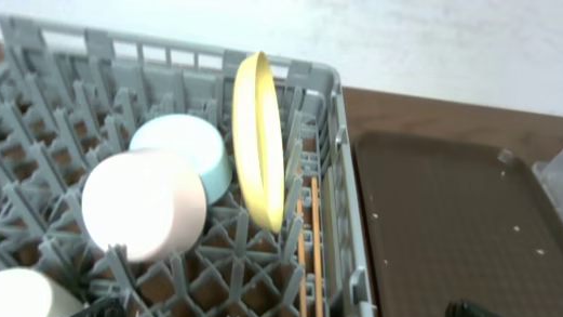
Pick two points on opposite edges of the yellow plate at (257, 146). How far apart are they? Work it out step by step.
True size ≈ 15.8 cm
Edges: (250, 56), (265, 229)
Apparent size = √((265 − 250)² + (229 − 56)²) = 174 px
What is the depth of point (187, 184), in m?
0.33
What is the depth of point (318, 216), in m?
0.45
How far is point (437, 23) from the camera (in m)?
0.57
